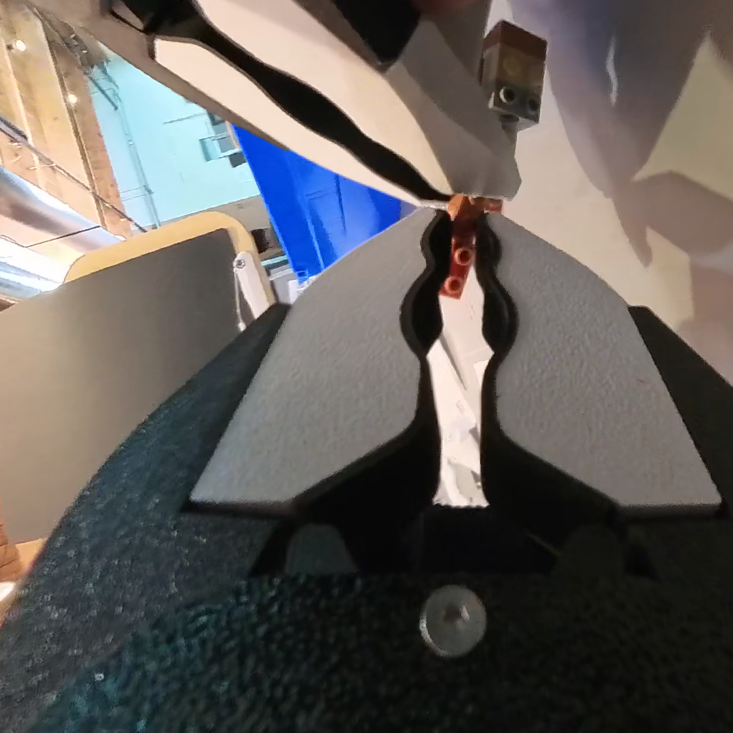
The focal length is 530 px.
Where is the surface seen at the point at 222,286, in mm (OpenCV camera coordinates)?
(-166, -104, 663)

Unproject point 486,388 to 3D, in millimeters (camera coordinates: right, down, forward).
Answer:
(18, 3, 78)

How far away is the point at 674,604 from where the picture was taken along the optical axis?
5.1 centimetres

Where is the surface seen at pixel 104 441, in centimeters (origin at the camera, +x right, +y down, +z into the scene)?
(-30.4, 7.6, 73.3)

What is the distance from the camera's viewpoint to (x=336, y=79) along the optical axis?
0.101 metres

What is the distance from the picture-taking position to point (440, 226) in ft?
0.378

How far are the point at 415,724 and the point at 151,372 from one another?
696 millimetres

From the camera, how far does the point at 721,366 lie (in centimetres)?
12.6

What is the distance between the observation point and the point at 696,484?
6.3cm

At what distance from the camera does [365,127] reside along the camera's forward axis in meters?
0.114

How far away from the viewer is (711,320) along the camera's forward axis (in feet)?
0.400

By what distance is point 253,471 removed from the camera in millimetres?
73

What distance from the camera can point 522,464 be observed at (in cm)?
6.9
